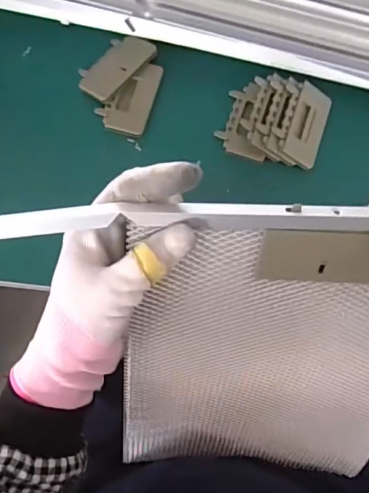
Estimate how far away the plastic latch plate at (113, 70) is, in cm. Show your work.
Endpoints: (86, 93), (144, 39)
True size: about 8.8 cm
Size in pixels = sqrt((144 - 86)^2 + (93 - 39)^2) = 79 px
Focal length: about 470 px
Depth = focal length * true size / size in pixels = 470 * 8.8 / 79 = 52.4 cm
